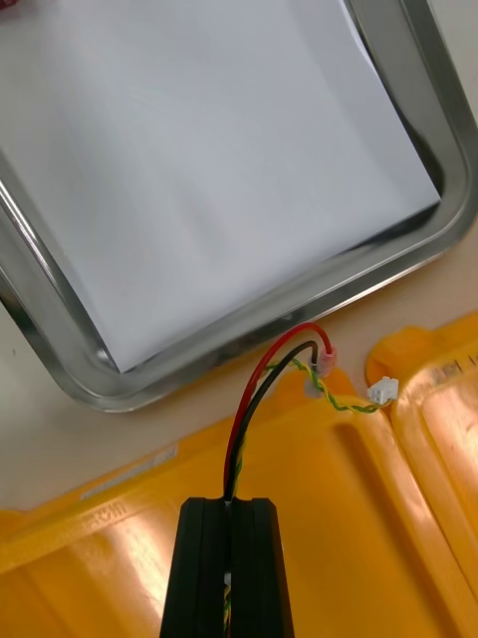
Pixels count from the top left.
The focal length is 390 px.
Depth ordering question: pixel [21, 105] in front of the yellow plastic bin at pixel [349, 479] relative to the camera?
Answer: Yes
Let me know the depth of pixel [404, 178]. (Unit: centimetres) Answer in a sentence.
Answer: Pixel [404, 178] appears at a camera distance of 21.3 centimetres.
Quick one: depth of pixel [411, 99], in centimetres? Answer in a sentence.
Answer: The camera sees pixel [411, 99] at a depth of 19.8 centimetres.
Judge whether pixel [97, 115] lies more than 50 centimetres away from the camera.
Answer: No
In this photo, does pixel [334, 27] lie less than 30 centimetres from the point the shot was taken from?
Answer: Yes
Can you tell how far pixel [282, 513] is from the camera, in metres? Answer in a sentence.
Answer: In this image, the depth of pixel [282, 513] is roughly 0.274 metres.
